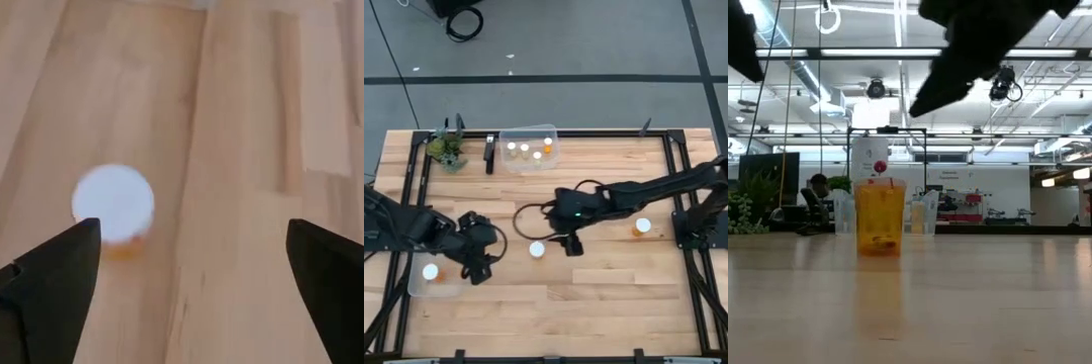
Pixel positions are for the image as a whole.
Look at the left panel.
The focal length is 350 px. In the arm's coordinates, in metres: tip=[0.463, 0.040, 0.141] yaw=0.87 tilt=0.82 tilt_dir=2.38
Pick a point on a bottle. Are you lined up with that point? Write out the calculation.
Bottle: pixel (113, 207)
Spot straight below the gripper: (167, 294)
Gap right in the picture: about -0.035 m
Gap up in the picture: about 0.036 m
Picture right, in the arm's axes = (cos(yaw), sin(yaw)) = (cos(0.87), sin(0.87)) = (0.645, 0.764)
Picture up, in the arm's axes = (-sin(yaw), cos(yaw)) = (-0.764, 0.645)
Move = gap right * picture right + gap up * picture up = -0.035 * (0.645, 0.764) + 0.036 * (-0.764, 0.645) = (-0.050, -0.004) m
Goal = tip + move = (0.463, 0.040) + (-0.050, -0.004) = (0.413, 0.036) m
Distance to move = sqrt((-0.050)^2 + (-0.004)^2) = 0.050 m
Lined up (within 0.02 m)? 0.050 >= 0.02, so no
